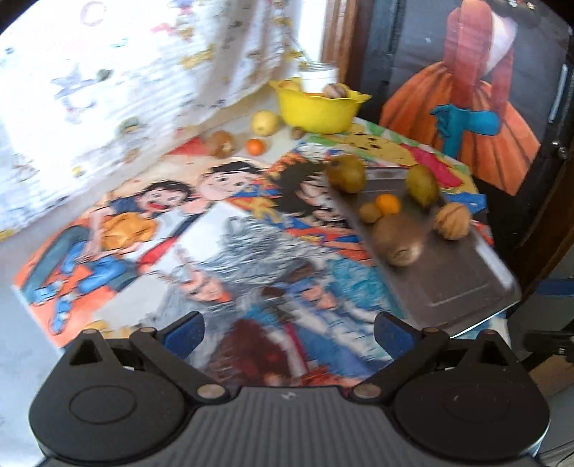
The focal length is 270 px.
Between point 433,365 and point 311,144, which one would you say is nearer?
point 433,365

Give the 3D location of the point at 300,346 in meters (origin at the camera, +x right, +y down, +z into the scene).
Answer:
(0.009, 0.074, 0.195)

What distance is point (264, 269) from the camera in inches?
9.95

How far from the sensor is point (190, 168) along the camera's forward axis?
384 mm

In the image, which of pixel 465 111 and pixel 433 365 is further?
pixel 465 111

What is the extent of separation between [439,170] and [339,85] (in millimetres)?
281

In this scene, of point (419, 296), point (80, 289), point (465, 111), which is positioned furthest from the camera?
point (465, 111)

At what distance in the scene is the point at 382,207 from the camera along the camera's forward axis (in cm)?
32.8

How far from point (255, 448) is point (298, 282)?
8.06 inches

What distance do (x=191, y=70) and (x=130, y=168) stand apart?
0.528 ft

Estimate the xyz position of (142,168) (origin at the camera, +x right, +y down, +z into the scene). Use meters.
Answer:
(-0.221, -0.121, 0.345)

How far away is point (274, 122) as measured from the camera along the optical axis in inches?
19.12

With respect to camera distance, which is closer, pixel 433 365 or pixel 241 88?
pixel 433 365

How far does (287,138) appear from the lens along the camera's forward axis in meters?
0.504

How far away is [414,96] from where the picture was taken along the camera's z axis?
27.46 inches

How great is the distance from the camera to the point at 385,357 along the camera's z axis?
0.203 meters

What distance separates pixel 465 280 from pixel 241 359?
269 millimetres

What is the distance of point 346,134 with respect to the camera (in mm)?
568

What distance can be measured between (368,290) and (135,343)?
8.62 inches

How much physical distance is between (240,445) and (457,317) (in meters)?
0.266

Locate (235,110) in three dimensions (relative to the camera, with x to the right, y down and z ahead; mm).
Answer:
(-111, -282, 484)

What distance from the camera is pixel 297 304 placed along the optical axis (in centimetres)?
22.5

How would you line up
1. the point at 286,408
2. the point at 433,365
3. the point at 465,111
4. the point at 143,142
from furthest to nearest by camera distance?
the point at 465,111
the point at 143,142
the point at 433,365
the point at 286,408
